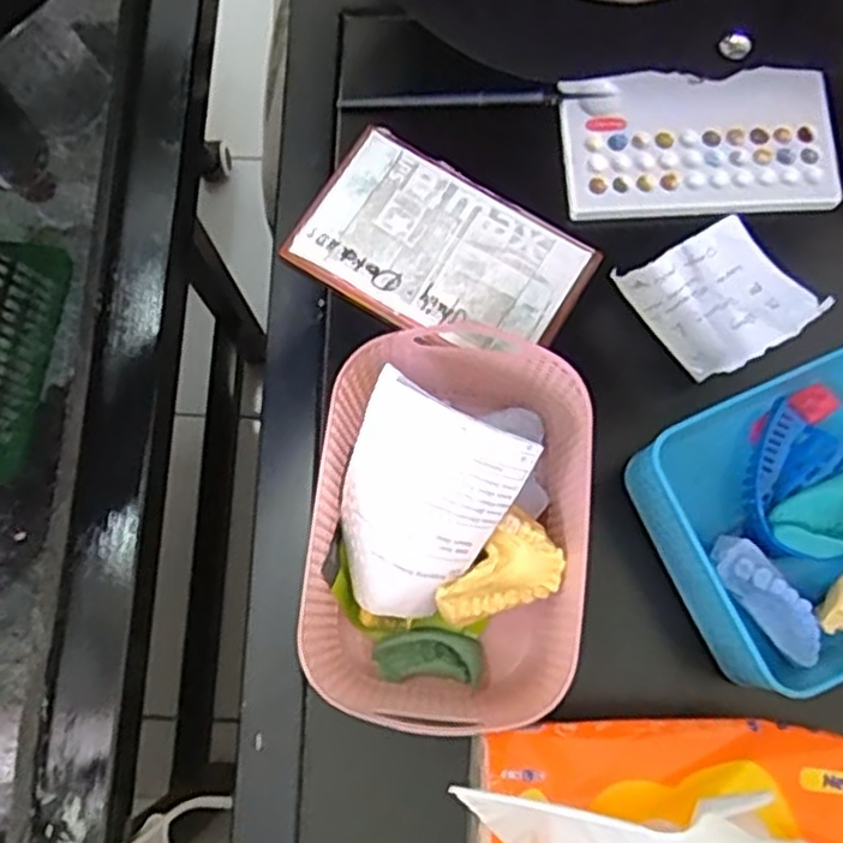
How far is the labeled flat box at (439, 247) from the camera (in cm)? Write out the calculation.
Opposite edges: (320, 192), (559, 329)
Actual size ≈ 15.6 cm
Size in the image = √((559 − 320)² + (329 − 192)²) = 275 px
Focal length ≈ 830 px
Depth = focal length × actual size / size in the image = 830 × 15.6 / 275 = 47.1 cm
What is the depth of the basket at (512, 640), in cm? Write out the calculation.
Opposite edges: (445, 323), (443, 736)
Actual size ≈ 19.5 cm
Size in the image = √((445 − 443)² + (736 − 323)²) = 413 px
Depth = focal length × actual size / size in the image = 830 × 19.5 / 413 = 39.2 cm
